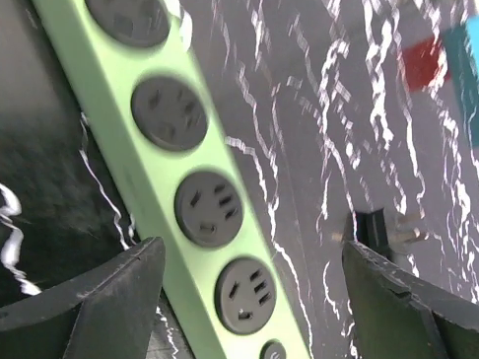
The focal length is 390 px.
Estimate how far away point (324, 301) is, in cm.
25.9
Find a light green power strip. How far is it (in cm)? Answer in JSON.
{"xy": [103, 67], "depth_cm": 14.9}
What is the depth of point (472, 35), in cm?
46.0
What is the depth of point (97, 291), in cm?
9.2
